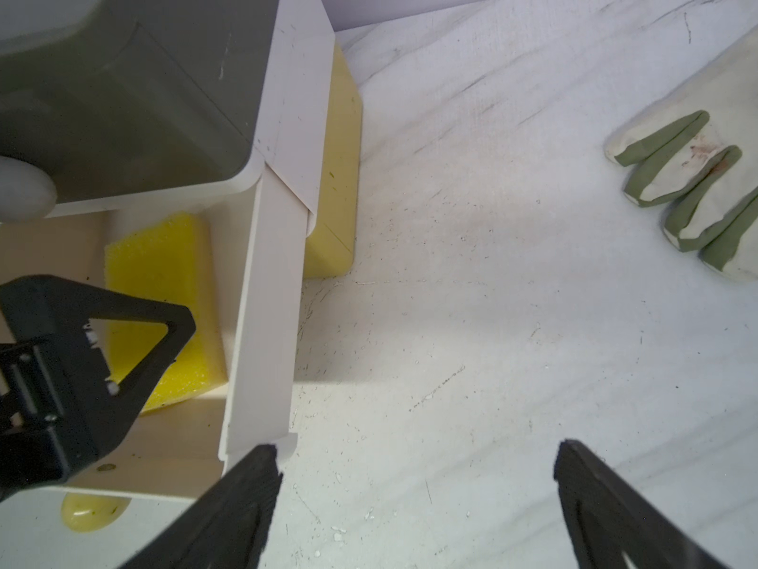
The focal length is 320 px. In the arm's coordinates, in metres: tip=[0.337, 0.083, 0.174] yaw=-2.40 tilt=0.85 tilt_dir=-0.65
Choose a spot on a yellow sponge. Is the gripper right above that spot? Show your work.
Yellow sponge: pixel (158, 265)
Spot straight below the gripper: (458, 430)
Gap right in the image ≈ -0.189 m
Gap up in the image ≈ 0.096 m
Image right, in the arm's axes = (cos(yaw), sin(yaw)) = (cos(-2.40), sin(-2.40)) = (-0.737, -0.675)
Image up, in the arm's axes = (-sin(yaw), cos(yaw)) = (0.675, -0.737)
Move = gap right · image right + gap up · image up = -0.189 · (-0.737, -0.675) + 0.096 · (0.675, -0.737) = (0.204, 0.057) m
Goal = tip + move = (0.337, 0.083) + (0.204, 0.057) = (0.541, 0.140) m
Distance to move = √(0.204² + 0.057²) = 0.212 m
Lined up (within 0.02 m)? 0.212 ≥ 0.02, so no
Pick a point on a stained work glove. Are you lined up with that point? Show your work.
Stained work glove: pixel (755, 143)
Spot straight below the gripper: (458, 430)
Gap right in the image ≈ 0.246 m
Gap up in the image ≈ 0.200 m
Image right, in the arm's axes = (cos(yaw), sin(yaw)) = (cos(-2.40), sin(-2.40)) = (-0.737, -0.675)
Image up, in the arm's axes = (-sin(yaw), cos(yaw)) = (0.675, -0.737)
Move = gap right · image right + gap up · image up = 0.246 · (-0.737, -0.675) + 0.200 · (0.675, -0.737) = (-0.046, -0.313) m
Goal = tip + move = (0.337, 0.083) + (-0.046, -0.313) = (0.291, -0.230) m
Distance to move = √((-0.046)² + (-0.313)²) = 0.316 m
Lined up (within 0.02 m)? 0.316 ≥ 0.02, so no
